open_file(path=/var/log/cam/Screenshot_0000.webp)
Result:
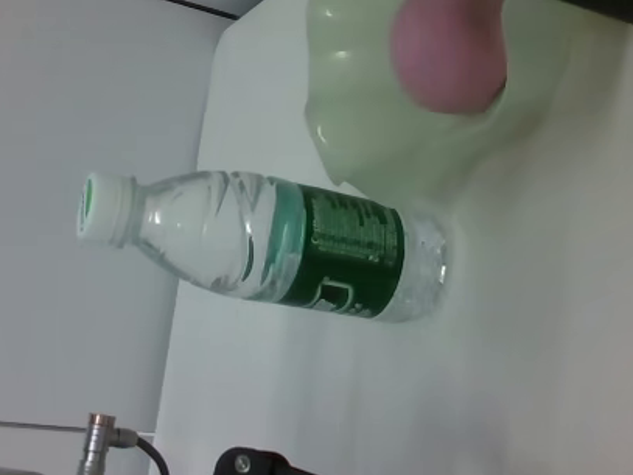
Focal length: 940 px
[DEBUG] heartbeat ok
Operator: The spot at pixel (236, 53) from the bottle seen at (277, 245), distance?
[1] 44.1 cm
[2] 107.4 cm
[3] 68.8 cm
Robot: [1]
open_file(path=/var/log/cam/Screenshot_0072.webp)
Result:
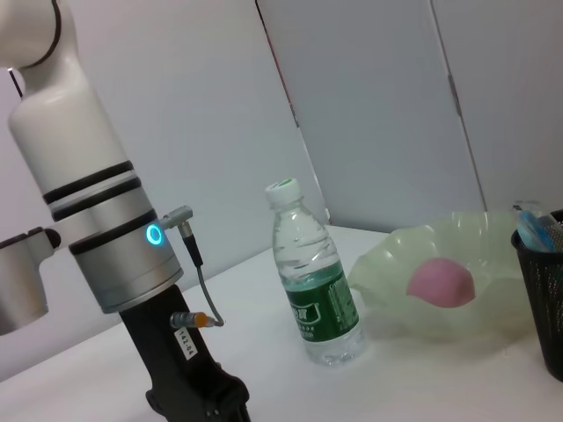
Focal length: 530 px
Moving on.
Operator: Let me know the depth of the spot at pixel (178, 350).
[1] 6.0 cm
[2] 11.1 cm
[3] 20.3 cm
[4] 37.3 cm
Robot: [4]
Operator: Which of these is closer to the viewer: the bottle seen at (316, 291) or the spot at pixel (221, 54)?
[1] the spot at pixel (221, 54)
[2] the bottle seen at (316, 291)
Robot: [2]
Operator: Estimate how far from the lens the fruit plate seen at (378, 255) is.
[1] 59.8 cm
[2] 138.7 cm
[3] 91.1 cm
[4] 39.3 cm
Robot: [1]
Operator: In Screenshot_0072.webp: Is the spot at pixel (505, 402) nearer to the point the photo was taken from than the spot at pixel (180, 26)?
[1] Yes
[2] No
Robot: [1]
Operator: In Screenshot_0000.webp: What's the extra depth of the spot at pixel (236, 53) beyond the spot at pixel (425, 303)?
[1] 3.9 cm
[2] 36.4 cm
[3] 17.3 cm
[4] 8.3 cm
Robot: [2]
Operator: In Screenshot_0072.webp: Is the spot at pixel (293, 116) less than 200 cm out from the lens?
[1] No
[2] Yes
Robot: [2]
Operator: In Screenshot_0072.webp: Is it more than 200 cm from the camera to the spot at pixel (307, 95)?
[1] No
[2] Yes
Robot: [1]
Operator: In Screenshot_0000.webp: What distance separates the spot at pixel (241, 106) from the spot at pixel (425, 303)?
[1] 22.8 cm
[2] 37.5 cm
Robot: [2]
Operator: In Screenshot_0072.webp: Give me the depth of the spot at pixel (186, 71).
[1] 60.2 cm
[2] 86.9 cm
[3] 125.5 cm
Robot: [2]
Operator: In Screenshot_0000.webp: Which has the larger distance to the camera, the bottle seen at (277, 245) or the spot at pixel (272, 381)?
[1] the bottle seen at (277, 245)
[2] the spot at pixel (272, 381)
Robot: [2]
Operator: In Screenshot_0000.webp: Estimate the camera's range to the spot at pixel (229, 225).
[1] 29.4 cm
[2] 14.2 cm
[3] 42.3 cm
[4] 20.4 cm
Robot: [3]
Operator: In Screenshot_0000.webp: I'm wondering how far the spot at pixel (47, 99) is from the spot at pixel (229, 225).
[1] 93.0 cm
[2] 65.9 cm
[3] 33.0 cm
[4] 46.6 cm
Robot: [4]
